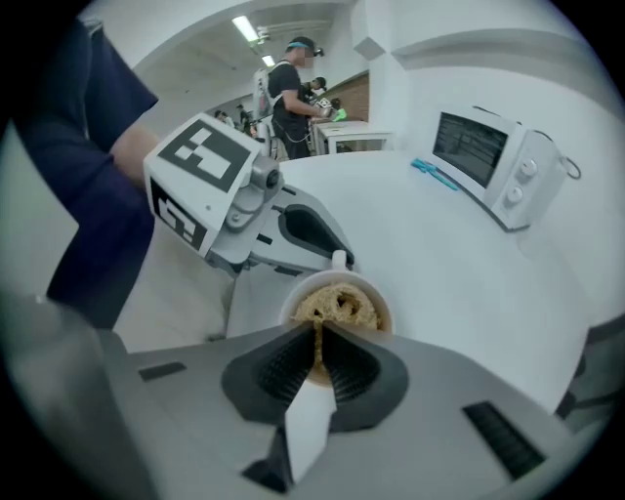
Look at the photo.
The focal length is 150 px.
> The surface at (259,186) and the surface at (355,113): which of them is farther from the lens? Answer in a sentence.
It's the surface at (355,113).
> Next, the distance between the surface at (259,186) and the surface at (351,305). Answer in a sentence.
I'd say 0.124 meters.
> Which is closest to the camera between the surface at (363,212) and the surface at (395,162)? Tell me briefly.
Going with the surface at (363,212).
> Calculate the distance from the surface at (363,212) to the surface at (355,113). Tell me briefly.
About 2.697 meters, straight-line.
